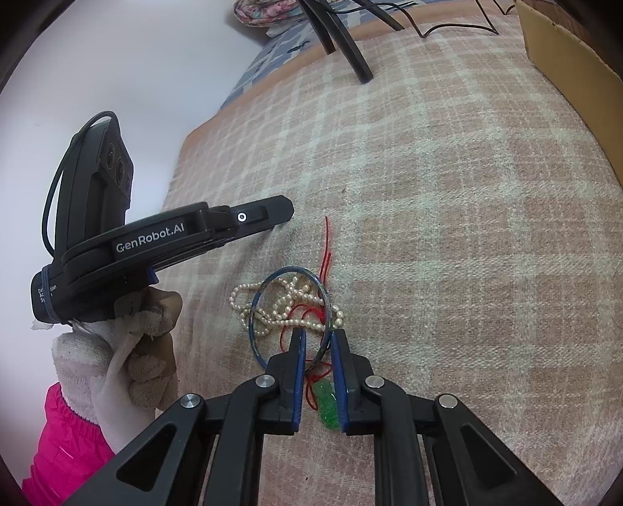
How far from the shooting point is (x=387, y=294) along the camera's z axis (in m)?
0.115

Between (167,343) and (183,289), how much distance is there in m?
0.142

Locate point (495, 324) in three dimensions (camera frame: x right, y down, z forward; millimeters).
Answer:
(78, 29, 78)

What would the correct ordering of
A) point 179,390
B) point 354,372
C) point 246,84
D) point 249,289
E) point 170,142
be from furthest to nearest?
1. point 246,84
2. point 170,142
3. point 179,390
4. point 249,289
5. point 354,372

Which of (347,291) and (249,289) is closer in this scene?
(347,291)

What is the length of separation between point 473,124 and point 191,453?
0.654 ft

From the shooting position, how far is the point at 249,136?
0.291 metres

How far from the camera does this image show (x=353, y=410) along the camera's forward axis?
0.060 metres

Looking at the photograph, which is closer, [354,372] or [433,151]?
[354,372]

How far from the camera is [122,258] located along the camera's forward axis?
0.079 metres

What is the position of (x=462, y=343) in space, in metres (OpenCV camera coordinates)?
(0.065, 0.038, 0.085)

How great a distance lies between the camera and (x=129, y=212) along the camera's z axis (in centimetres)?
41.9

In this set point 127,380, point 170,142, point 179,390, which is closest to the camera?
point 127,380

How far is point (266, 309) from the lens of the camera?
164 millimetres

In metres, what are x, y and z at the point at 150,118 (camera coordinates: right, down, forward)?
(-0.403, -0.350, 0.442)

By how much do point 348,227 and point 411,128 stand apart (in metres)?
0.083

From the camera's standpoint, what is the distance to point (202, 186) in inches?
13.27

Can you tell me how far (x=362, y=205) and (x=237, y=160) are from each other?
0.210 metres

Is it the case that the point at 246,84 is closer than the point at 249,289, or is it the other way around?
the point at 249,289

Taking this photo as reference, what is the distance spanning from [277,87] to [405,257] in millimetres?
341

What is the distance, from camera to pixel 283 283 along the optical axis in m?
0.159

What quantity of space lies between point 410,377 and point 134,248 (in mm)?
134

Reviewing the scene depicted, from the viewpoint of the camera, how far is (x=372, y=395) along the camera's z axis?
6.4 cm
